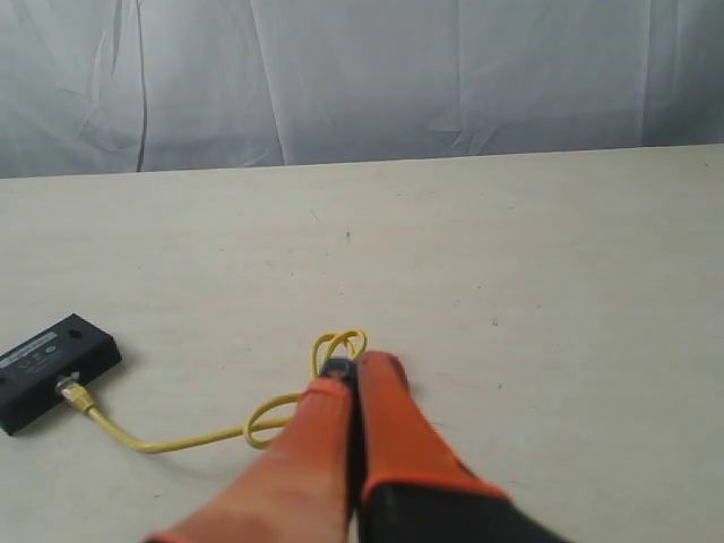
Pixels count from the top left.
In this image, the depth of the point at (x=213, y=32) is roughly 0.69 m.
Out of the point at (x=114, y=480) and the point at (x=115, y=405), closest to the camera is the point at (x=114, y=480).
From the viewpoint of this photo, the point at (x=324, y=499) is 0.07 m away.
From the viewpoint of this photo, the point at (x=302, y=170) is 0.68 m away.
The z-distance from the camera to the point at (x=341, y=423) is 0.09 m.
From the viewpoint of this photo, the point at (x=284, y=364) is 0.40 m away.
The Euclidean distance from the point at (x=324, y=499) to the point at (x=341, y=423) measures 0.02 m.
